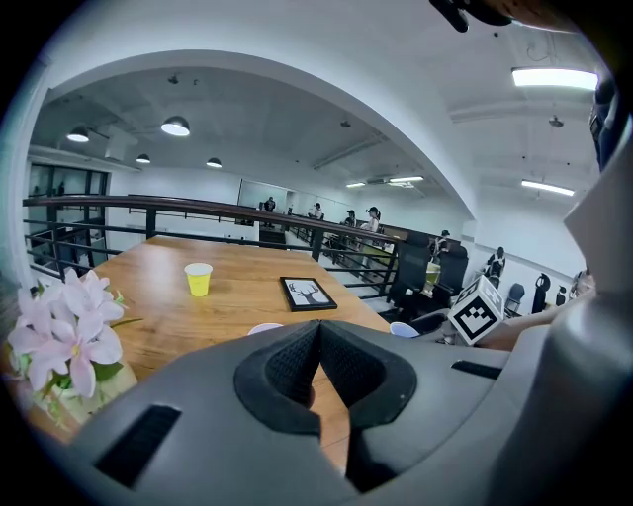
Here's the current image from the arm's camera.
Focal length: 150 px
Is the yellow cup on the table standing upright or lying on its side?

Standing upright

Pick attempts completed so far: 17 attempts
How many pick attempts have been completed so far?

17 pick attempts have been completed so far.

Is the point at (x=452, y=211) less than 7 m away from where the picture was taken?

Yes

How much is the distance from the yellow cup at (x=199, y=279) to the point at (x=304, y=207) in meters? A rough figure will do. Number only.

5.5

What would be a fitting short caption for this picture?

Gripper over a wooden table in a bright workspace

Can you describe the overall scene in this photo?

A dark gripper reaches over a wooden table that holds pink flowers, a cup and a dark-framed picture. Behind the table is a dark railing, and beyond it is a large white room with ceiling lights, office chairs and several people or figures in the background.

